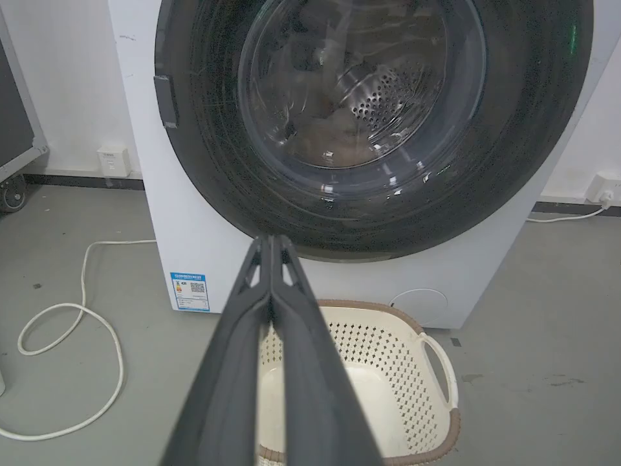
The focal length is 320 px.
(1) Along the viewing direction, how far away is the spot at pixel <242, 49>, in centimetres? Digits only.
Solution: 38.2
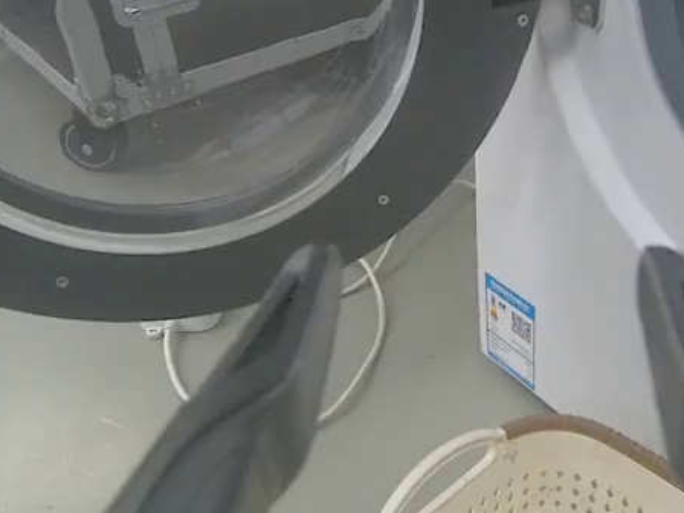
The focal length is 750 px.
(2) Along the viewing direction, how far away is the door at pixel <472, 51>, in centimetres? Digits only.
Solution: 46.6
